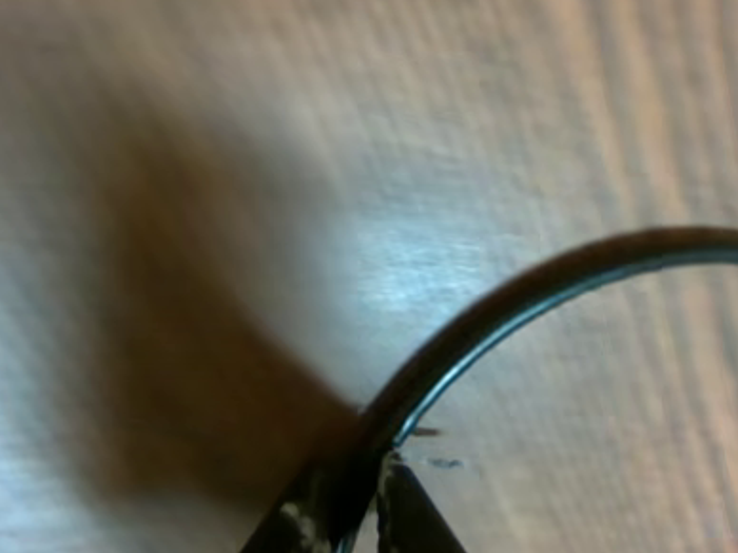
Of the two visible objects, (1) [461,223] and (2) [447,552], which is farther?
(1) [461,223]

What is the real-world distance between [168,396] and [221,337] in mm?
11

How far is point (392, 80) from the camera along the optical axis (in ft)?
0.267

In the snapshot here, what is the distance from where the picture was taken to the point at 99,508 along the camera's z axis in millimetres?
87

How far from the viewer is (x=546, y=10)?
0.278ft

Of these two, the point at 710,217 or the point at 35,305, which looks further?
the point at 710,217

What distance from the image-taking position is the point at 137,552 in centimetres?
9.1

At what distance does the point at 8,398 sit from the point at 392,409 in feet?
0.174

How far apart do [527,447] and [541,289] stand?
0.029 m

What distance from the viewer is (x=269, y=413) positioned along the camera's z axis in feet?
0.297

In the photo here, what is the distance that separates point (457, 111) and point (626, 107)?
2.8 centimetres

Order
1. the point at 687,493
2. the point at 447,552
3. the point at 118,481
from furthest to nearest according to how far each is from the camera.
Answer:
the point at 687,493 → the point at 118,481 → the point at 447,552

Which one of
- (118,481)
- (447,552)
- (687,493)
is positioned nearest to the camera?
(447,552)

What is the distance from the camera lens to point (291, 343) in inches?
3.48

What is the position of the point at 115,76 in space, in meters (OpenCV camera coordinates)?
(-0.030, -0.024, 0.072)

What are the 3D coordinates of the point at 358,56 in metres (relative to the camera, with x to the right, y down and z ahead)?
(-0.001, -0.028, 0.079)

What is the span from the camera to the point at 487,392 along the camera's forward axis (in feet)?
0.329

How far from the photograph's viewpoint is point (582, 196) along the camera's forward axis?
0.311 ft

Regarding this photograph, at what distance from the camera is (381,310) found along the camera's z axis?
0.298 ft

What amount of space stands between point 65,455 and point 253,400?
0.026m

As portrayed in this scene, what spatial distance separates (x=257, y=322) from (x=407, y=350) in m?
0.023

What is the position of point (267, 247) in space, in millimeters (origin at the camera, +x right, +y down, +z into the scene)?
(-14, -4, 83)
